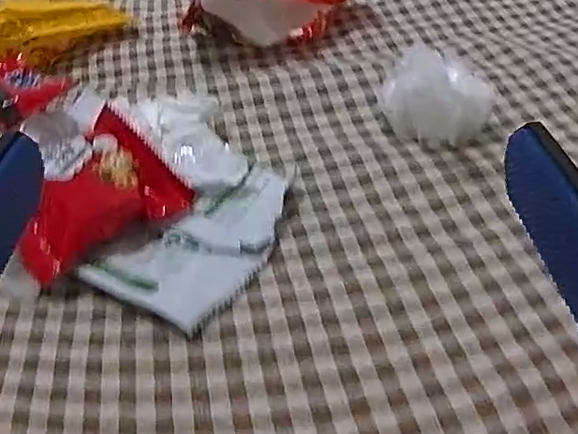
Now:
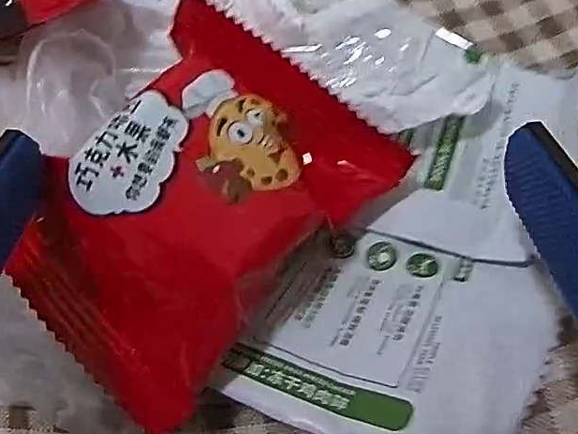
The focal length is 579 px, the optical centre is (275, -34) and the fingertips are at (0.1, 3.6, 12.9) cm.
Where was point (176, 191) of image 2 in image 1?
[80, 178]
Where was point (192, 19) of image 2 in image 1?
[106, 119]
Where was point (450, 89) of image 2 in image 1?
[225, 172]
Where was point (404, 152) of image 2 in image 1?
[193, 194]
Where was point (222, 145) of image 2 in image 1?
[105, 165]
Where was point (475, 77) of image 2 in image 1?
[238, 168]
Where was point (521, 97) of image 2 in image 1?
[269, 186]
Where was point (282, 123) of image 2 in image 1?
[135, 166]
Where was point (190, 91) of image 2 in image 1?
[97, 141]
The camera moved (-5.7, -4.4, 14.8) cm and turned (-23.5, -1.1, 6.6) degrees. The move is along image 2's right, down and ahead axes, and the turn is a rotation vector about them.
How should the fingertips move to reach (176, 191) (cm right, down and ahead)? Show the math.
In image 1: (80, 178)
Lens distortion: too large to triangulate
Estimated depth ≈ 10.4 cm
Right of the camera ≈ -1.9 cm
Down from the camera ≈ 4.3 cm
Offset = (right, down, depth) − fingertips = (-1.9, 4.3, 10.4) − (0.1, 3.6, 12.9) = (-2.0, 0.7, -2.5) cm
Is that point where the fingertips would close? maybe
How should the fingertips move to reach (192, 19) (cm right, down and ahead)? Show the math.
In image 1: (106, 119)
Lens distortion: too large to triangulate
Estimated depth ≈ 14.0 cm
Right of the camera = (x − centre x) × depth / focal length = (192 − 275) × 14.0 / 579 = -2.0 cm
Down from the camera = (y − centre y) × depth / focal length = (19 − (-34)) × 14.0 / 579 = 1.3 cm
Offset = (right, down, depth) − fingertips = (-2.0, 1.3, 14.0) − (0.1, 3.6, 12.9) = (-2.1, -2.3, 1.1) cm
Is that point where the fingertips would close? no
